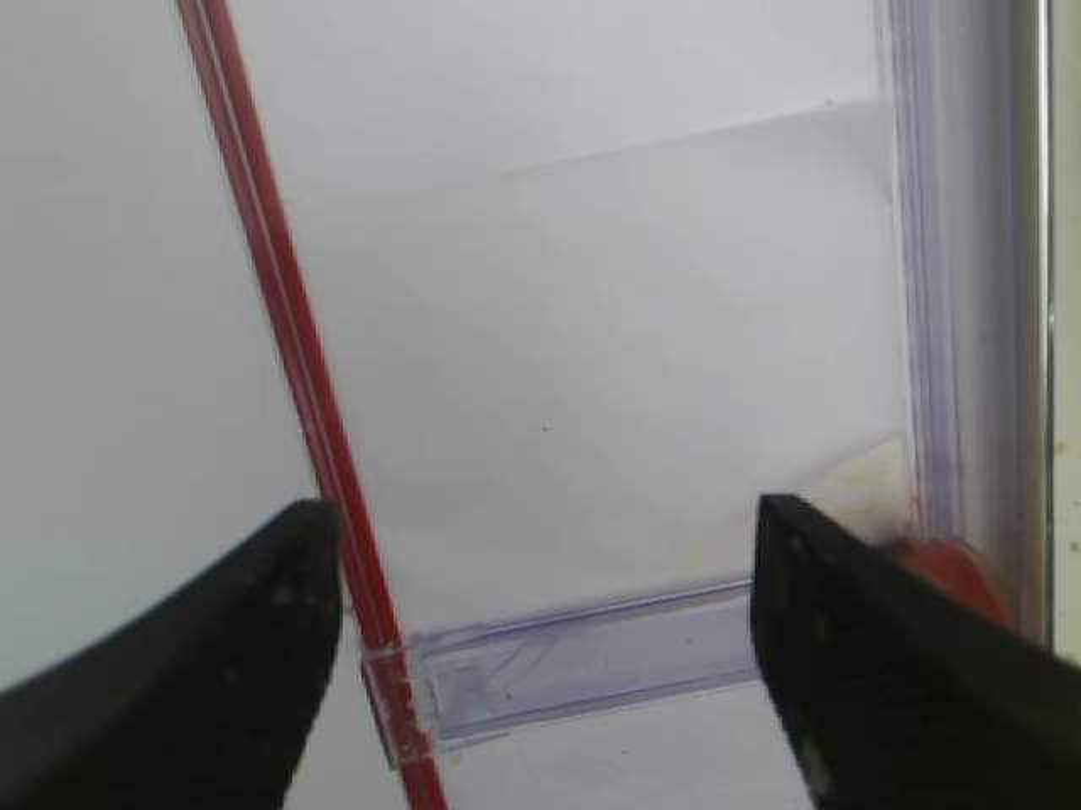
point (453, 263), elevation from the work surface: 0 millimetres
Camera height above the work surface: 211 millimetres
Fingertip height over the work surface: 104 millimetres
